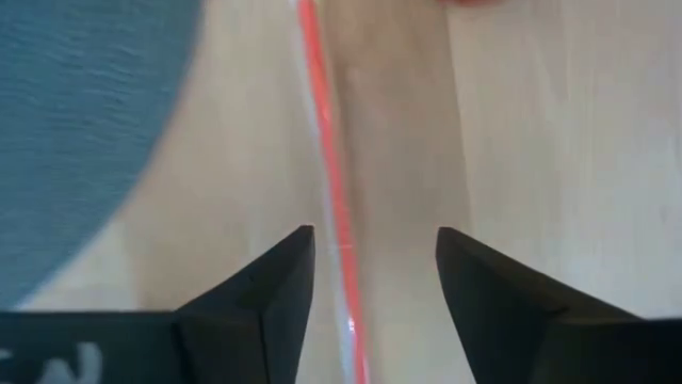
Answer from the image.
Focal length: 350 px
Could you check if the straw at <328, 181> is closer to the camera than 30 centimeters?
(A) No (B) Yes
B
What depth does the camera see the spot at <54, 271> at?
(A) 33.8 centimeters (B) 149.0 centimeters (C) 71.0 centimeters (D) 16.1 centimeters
D
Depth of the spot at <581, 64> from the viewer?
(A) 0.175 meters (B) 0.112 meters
A
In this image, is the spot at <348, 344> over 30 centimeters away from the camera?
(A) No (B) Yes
A
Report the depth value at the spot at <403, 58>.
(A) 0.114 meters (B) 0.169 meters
B
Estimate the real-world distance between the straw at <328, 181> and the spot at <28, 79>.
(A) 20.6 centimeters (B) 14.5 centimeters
B
